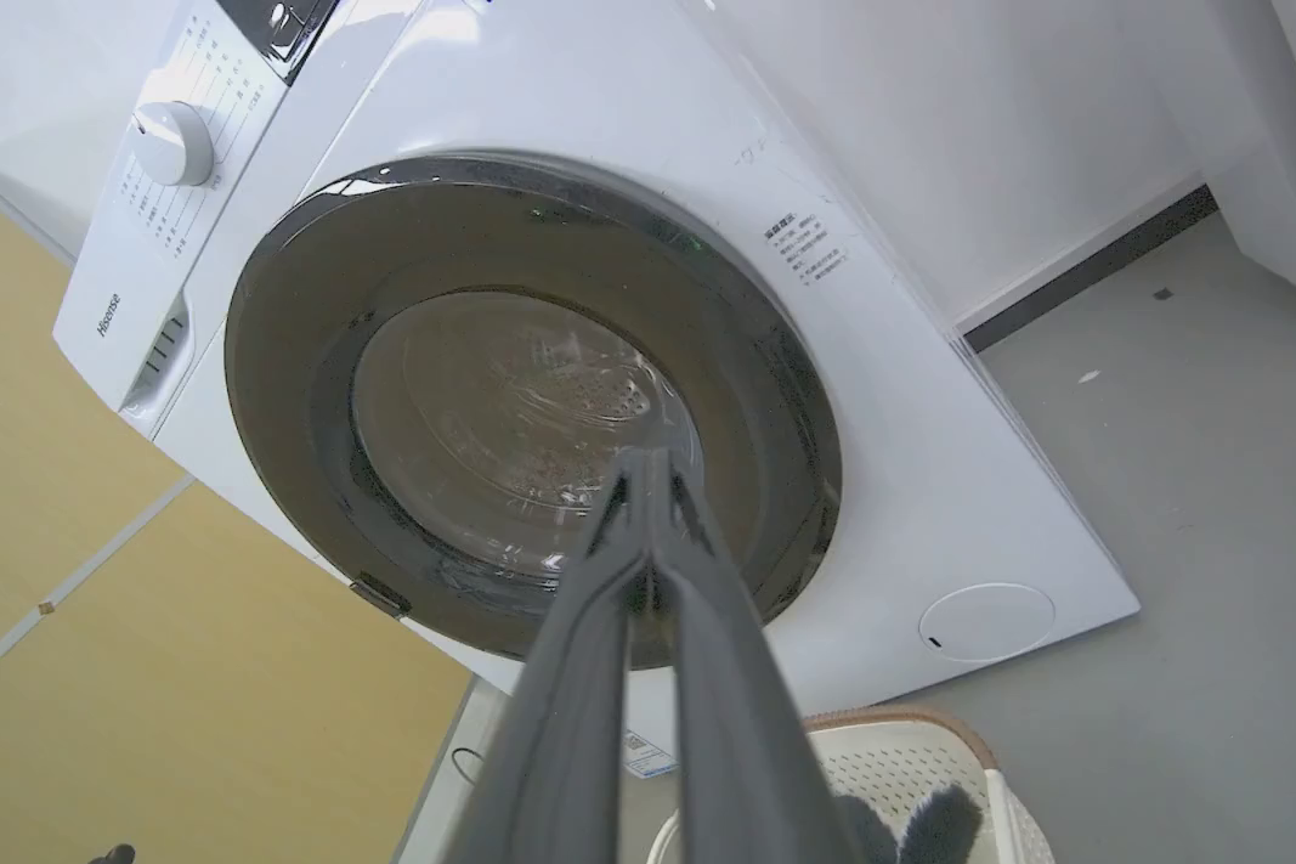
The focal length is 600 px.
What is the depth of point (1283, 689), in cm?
41.8
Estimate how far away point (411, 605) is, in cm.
59.2
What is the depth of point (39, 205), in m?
0.985
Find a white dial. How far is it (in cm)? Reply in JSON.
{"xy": [171, 141], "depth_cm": 39.1}
